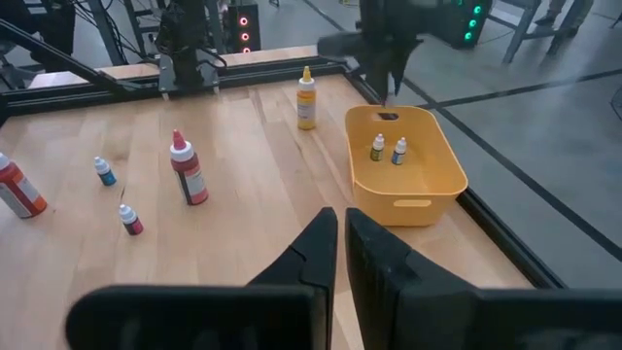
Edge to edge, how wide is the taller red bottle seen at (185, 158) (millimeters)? roughly 31 millimeters
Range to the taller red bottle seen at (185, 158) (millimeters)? roughly 410 millimeters
